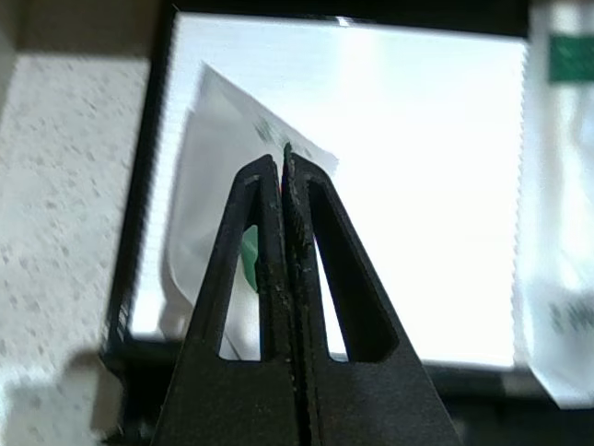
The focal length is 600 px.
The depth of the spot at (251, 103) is 210 mm.
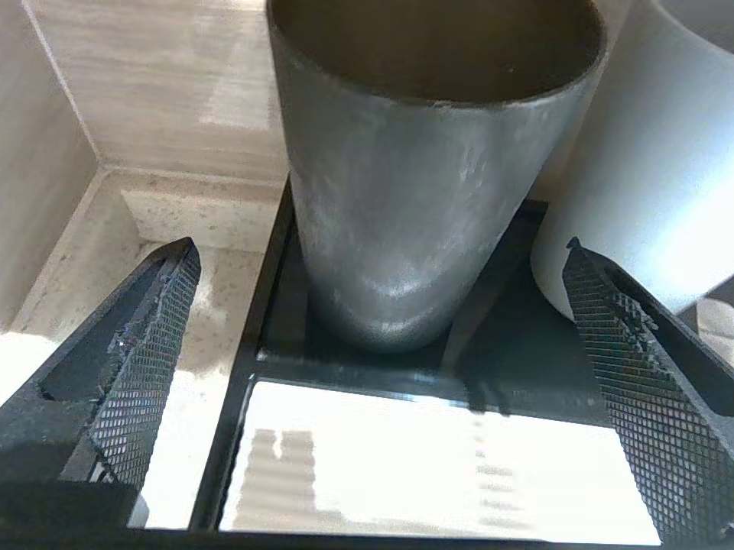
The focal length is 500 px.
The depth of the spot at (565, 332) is 192 mm.
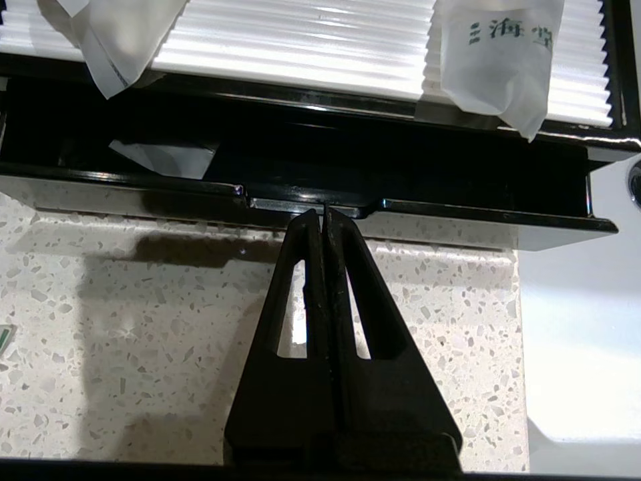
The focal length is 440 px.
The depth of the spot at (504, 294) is 206 mm.
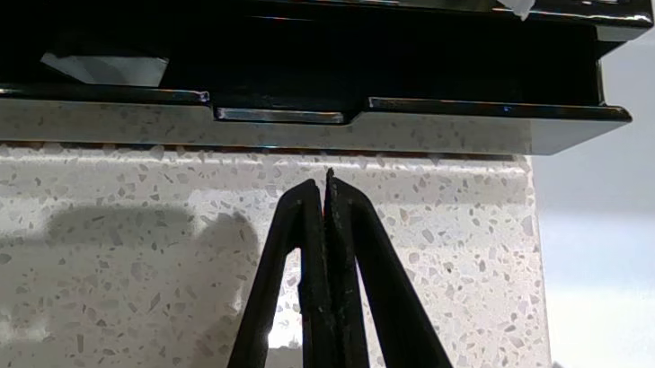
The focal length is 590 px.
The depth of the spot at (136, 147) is 207 mm.
